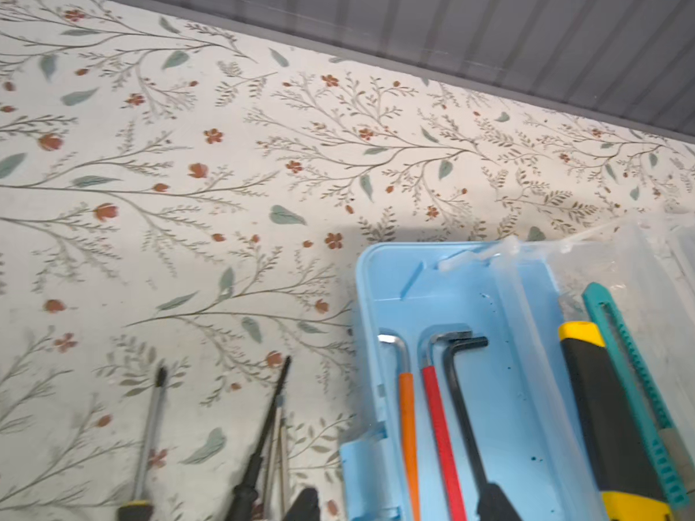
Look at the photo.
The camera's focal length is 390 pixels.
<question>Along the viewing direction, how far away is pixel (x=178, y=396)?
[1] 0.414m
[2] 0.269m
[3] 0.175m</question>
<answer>2</answer>
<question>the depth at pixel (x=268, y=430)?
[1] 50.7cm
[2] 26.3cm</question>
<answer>2</answer>
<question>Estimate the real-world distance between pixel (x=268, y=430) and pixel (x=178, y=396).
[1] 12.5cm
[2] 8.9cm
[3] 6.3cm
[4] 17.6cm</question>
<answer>3</answer>
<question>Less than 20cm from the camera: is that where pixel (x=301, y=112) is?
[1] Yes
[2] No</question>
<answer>2</answer>
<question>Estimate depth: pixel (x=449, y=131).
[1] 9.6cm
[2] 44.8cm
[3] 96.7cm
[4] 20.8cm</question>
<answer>2</answer>
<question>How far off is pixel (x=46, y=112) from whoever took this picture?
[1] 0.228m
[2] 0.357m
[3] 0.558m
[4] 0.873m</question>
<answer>2</answer>
